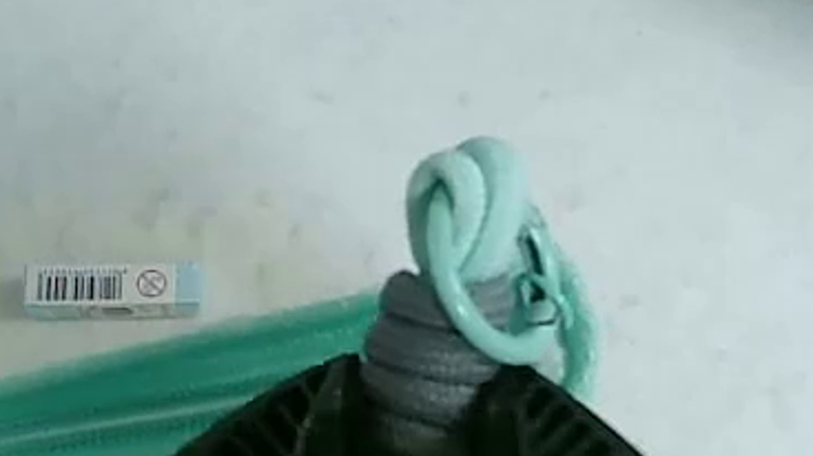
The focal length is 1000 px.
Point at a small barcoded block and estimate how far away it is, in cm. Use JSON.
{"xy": [116, 288], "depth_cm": 34.5}
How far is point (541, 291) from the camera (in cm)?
14.2
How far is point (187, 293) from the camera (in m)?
0.348
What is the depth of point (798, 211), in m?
0.437
